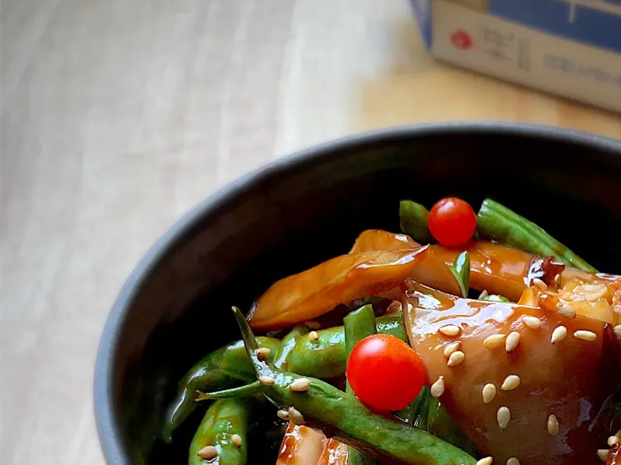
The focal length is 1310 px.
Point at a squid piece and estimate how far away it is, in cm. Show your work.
Position in the image: (521, 384)
Edge pixels: (408, 282), (598, 458)
Apparent span = sqrt((598 - 408)^2 + (458 - 282)^2) = 259 px
Actual span ≈ 5.2 cm
Depth = focal length * actual span / apparent span = 1310 * 5.2 / 259 = 26.3 cm
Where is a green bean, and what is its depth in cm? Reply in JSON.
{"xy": [422, 457], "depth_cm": 25.7}
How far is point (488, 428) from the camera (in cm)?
26.1
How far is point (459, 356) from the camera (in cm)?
25.9
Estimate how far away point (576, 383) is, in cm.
26.2
